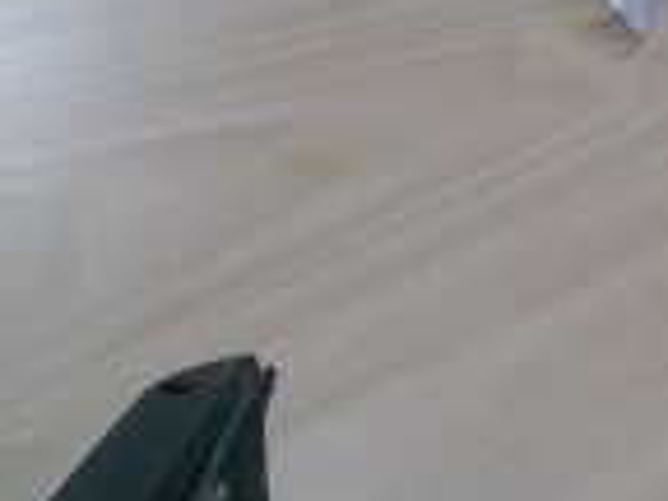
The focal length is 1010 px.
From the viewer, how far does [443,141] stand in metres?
0.231

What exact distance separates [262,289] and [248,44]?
78mm

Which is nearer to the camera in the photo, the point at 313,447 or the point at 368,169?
the point at 313,447

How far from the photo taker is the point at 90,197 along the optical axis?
0.648 feet

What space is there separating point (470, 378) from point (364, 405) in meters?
0.022

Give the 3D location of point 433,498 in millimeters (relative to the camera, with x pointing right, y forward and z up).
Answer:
(17, 162, -41)

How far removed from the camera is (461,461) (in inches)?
6.62

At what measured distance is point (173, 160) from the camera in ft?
0.686

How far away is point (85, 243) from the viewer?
0.617 feet

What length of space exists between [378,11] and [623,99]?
6.7 centimetres

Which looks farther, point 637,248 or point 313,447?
point 637,248

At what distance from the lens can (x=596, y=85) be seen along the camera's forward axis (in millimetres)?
261

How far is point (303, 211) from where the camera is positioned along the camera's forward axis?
0.673 ft

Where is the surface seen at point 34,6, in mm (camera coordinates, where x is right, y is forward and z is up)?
(-64, 236, 53)

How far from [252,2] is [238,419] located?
0.594 feet

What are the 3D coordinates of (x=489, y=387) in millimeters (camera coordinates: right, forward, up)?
(29, 181, -25)

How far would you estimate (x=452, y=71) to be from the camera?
252 millimetres

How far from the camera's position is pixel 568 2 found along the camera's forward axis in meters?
0.290

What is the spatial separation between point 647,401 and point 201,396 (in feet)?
0.394

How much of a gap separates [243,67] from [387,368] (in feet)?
0.290
